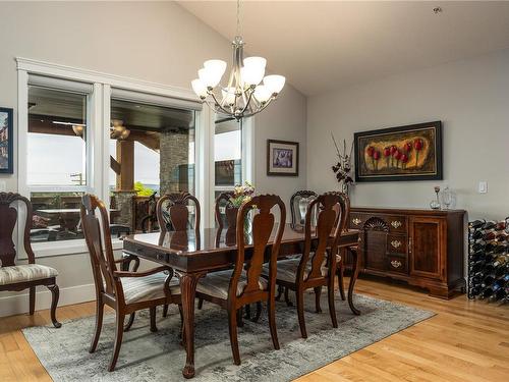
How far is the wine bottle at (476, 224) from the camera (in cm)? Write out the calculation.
Opposite edges: (468, 223), (485, 224)
Physical size ≈ 17.1 cm
Size in the image = √((485 − 468)² + (224 − 223)²) = 17 px
Focal length ≈ 390 px
Depth = focal length × physical size / size in the image = 390 × 17.1 / 17 = 392.3 cm
